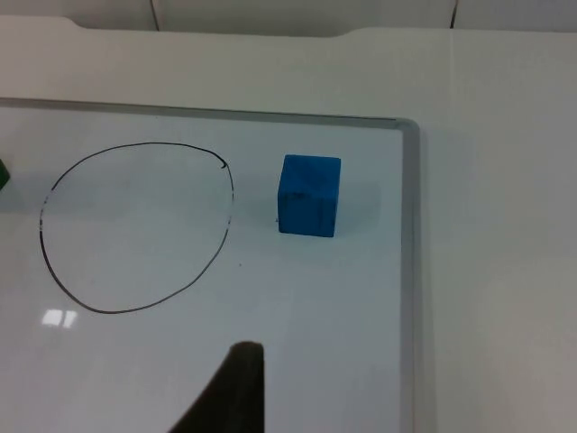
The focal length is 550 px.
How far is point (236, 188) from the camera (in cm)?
52.1
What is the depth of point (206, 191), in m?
0.520
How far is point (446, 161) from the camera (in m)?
0.541
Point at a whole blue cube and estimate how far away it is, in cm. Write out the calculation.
Pixel: (307, 198)
Endpoints: (304, 233), (312, 156)
Apparent size = sqrt((312 - 304)^2 + (233 - 156)^2) = 77 px
Actual size ≈ 6.7 cm
Depth = focal length * actual size / apparent size = 550 * 6.7 / 77 = 47.9 cm
